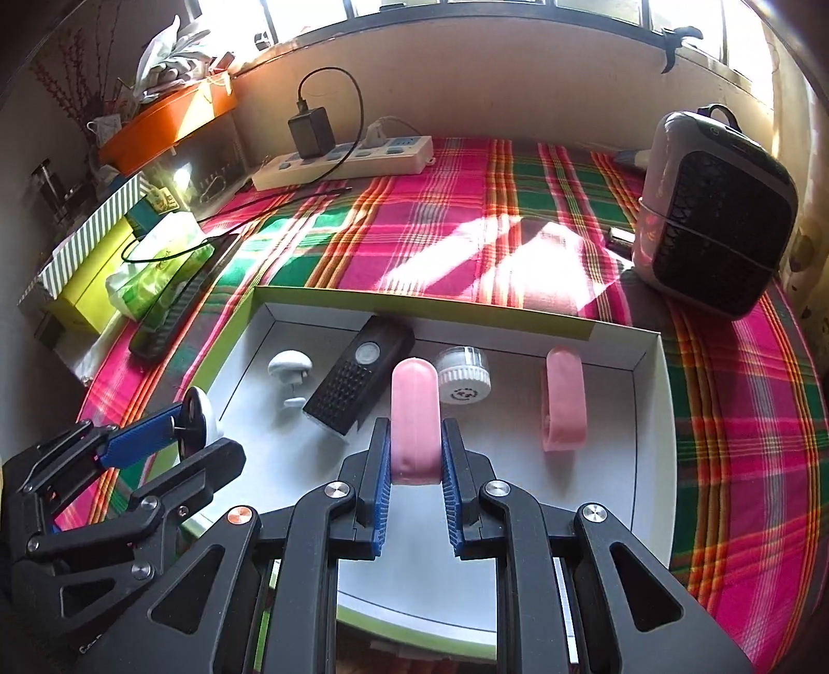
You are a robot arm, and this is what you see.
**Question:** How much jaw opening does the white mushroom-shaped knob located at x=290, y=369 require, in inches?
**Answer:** 0.8 in

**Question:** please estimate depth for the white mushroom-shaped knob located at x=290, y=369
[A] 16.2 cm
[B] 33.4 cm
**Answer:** A

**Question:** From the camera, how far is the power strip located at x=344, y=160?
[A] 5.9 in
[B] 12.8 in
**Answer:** B

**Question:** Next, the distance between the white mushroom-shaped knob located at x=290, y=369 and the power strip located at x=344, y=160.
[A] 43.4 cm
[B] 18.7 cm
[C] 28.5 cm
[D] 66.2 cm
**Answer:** C

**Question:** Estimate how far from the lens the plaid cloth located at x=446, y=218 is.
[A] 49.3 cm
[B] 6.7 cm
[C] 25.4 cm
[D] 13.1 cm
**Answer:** C

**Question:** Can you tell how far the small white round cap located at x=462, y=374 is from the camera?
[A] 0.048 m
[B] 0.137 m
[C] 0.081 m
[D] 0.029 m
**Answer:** B

